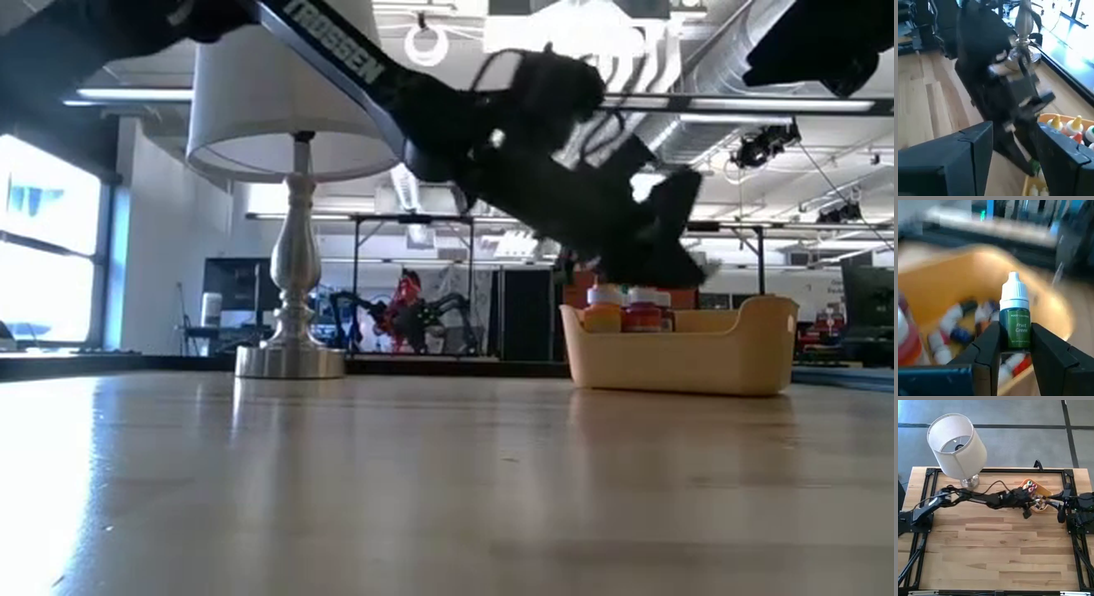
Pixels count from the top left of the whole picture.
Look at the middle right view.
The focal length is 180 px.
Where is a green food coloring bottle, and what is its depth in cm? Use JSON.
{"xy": [1015, 317], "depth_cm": 9.8}
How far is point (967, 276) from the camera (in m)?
0.216
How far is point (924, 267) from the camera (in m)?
0.180
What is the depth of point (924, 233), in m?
0.353
